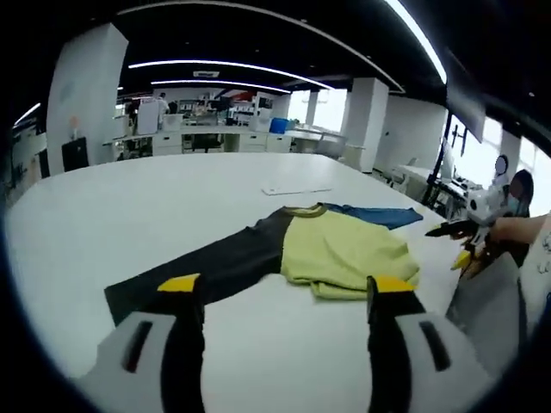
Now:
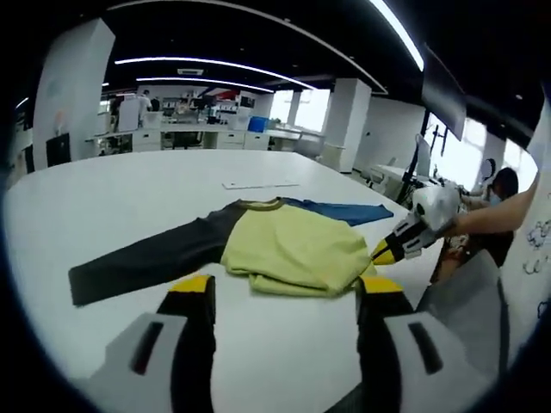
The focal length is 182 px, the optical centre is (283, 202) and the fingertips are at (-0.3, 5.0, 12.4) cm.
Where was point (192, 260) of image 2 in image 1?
[251, 271]
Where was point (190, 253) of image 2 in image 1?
[247, 264]
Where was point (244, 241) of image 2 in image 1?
[299, 249]
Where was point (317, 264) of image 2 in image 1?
[369, 270]
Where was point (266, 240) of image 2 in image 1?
[319, 248]
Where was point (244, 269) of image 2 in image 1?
[306, 278]
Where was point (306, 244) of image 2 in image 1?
[354, 251]
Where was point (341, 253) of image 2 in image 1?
[386, 258]
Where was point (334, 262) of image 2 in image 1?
[383, 268]
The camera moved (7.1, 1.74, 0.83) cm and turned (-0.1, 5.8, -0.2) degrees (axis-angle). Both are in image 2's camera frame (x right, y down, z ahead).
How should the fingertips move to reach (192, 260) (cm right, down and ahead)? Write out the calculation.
Same point in image 1: (251, 271)
Lens distortion: too large to triangulate
Depth ≈ 26.2 cm
Right of the camera ≈ -15.1 cm
Down from the camera ≈ 9.6 cm
From the fingertips = (right, down, depth) - fingertips = (-15.1, 9.6, 26.2) - (-0.3, 5.0, 12.4) = (-14.8, 4.6, 13.8) cm
Between the fingers? no
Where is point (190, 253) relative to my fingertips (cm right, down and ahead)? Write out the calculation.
Same point in image 1: (247, 264)
Lens distortion: too large to triangulate
Depth ≈ 27.2 cm
Right of the camera ≈ -15.9 cm
Down from the camera ≈ 8.7 cm
From the fingertips = (right, down, depth) - fingertips = (-15.9, 8.7, 27.2) - (-0.3, 5.0, 12.4) = (-15.6, 3.7, 14.8) cm
Between the fingers? no
